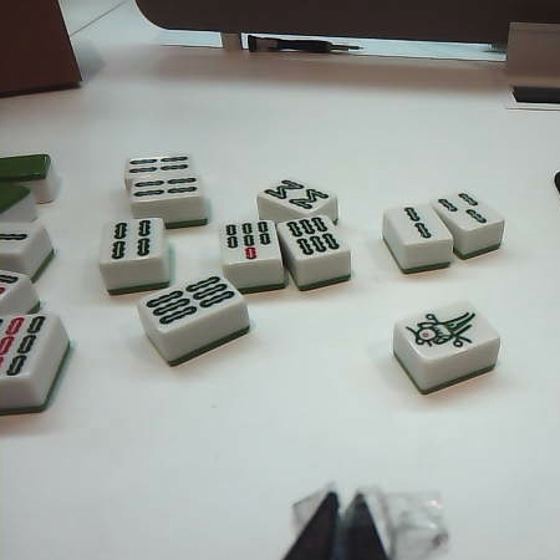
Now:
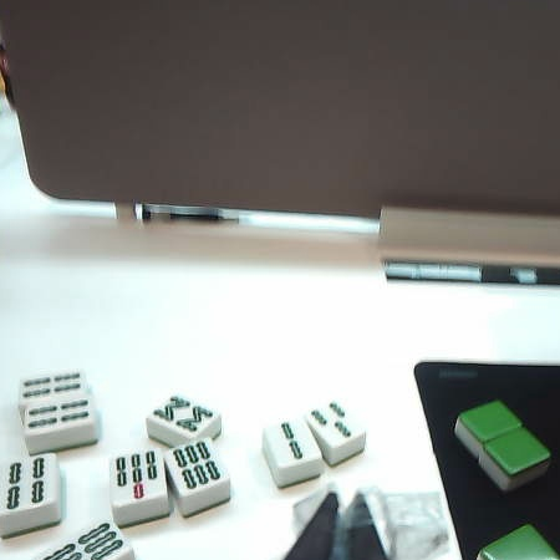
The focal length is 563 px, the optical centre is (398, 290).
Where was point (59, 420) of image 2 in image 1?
[165, 191]
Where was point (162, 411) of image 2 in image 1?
[274, 190]
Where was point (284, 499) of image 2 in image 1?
[410, 283]
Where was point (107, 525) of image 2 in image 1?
[217, 278]
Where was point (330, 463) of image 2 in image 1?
[461, 254]
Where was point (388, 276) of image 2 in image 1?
[519, 100]
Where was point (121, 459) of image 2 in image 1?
[231, 226]
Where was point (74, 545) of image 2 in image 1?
[181, 292]
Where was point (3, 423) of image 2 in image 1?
[111, 203]
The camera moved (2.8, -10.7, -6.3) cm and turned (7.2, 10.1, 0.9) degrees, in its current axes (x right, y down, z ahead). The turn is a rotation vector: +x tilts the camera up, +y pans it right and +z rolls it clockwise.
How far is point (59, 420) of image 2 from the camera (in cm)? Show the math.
Match in image 1: (165, 191)
Lens distortion: small
With the camera's turn undone = (165, 191) rotated by (-7.2, -10.1, -0.9) degrees = (42, 262)
Disparity in y = 262 - 420 = -158 px
Pixels from centre = 262 - 290 = -28 px
Depth = (focal length * move down - pixels from centre * move ahead) / disparity = (563 * (-10.7) - (-28) * (-6.3)) / (-158) = (-6024.1 - 176.4) / (-158) = -6200.5 / (-158) = 39.2 cm
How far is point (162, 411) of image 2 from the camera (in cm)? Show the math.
Match in image 1: (274, 190)
Lens distortion: small
With the camera's turn undone = (274, 190) rotated by (-7.2, -10.1, -0.9) degrees = (166, 261)
Disparity in y = 261 - 411 = -150 px
Pixels from centre = 261 - 290 = -29 px
Depth = (focal length * move down - pixels from centre * move ahead) / disparity = (563 * (-10.7) - (-29) * (-6.3)) / (-150) = (-6024.1 - 182.7) / (-150) = -6206.8 / (-150) = 41.4 cm
